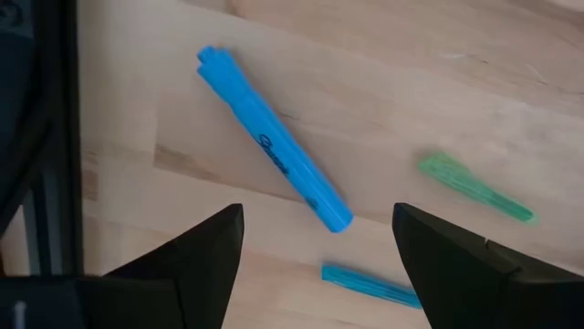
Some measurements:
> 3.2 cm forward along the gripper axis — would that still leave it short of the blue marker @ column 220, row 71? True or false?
true
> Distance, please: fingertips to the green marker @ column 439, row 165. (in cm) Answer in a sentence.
The green marker @ column 439, row 165 lies roughly 10.2 cm from the fingertips.
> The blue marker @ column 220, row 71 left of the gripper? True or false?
true
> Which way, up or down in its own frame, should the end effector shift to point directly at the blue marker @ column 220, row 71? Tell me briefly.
Shift up.
